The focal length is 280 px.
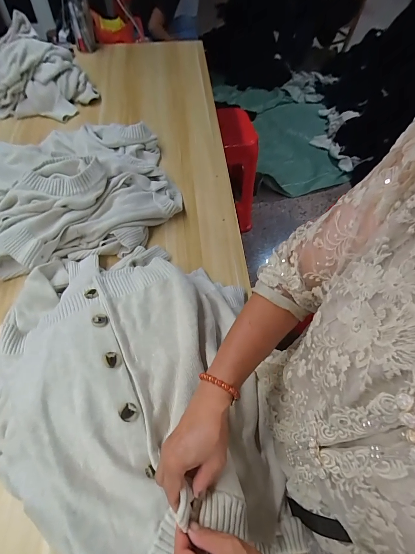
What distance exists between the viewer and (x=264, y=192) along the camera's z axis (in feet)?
6.310

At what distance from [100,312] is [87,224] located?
11.55 inches

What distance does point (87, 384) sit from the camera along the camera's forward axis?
388 millimetres

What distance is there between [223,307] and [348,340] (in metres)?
0.329

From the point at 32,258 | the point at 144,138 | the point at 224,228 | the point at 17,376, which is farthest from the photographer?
the point at 144,138

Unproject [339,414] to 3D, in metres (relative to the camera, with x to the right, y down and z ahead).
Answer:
(0.118, 0.126, 0.251)

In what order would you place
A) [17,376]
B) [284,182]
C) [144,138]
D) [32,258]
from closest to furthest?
[17,376] < [32,258] < [144,138] < [284,182]

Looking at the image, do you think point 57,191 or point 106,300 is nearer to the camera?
point 106,300

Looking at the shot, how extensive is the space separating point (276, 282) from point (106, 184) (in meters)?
0.550

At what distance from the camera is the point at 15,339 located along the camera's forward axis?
47.0 centimetres

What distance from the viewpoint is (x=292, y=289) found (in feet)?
1.154

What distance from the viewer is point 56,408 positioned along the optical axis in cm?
36.7

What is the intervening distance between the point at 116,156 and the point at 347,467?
858mm

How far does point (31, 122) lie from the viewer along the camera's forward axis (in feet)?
3.335

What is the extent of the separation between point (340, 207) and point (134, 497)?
0.419m

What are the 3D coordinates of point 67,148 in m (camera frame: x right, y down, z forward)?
(-0.438, -0.388, 0.902)

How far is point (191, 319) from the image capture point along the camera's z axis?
1.533 ft

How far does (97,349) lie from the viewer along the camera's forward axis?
1.387 feet

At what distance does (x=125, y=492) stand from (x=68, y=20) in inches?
67.67

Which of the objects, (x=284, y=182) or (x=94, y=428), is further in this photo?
(x=284, y=182)

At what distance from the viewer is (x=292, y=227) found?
6.088ft

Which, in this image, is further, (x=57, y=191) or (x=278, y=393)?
(x=57, y=191)

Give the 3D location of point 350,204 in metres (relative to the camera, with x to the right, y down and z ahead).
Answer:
(0.133, -0.065, 0.294)
